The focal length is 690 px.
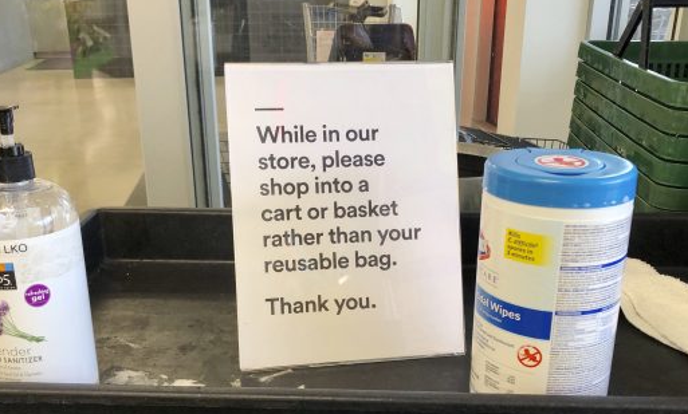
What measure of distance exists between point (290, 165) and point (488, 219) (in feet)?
0.77

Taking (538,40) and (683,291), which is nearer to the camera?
(683,291)

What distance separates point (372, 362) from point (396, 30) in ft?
4.48

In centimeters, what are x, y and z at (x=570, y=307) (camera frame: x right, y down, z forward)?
(18, 8, 56)

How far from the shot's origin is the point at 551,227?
535 millimetres

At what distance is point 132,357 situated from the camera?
0.73m

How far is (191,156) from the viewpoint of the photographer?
1827 mm

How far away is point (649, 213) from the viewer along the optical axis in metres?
0.91

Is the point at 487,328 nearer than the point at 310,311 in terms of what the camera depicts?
Yes

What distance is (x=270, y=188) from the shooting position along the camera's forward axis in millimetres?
721

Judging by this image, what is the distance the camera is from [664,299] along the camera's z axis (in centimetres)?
79

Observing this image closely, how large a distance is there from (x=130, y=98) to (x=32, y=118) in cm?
143

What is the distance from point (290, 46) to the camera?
2.08m

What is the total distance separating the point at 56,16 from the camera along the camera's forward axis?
2188 mm

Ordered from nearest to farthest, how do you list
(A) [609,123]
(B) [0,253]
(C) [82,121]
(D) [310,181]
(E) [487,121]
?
1. (B) [0,253]
2. (D) [310,181]
3. (A) [609,123]
4. (C) [82,121]
5. (E) [487,121]

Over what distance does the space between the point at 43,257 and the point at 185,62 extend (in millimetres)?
1243

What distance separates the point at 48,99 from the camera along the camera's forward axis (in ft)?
9.92

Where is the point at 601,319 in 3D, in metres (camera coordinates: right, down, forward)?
(0.21, 0.09, 0.57)

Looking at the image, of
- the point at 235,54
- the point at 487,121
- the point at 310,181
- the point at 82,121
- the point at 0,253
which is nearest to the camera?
the point at 0,253

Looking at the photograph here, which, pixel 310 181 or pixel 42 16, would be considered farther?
pixel 42 16

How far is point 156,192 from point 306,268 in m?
1.20

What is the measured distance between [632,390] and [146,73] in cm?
142

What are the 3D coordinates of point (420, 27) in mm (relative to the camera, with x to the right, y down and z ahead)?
(226, -530, 2044)
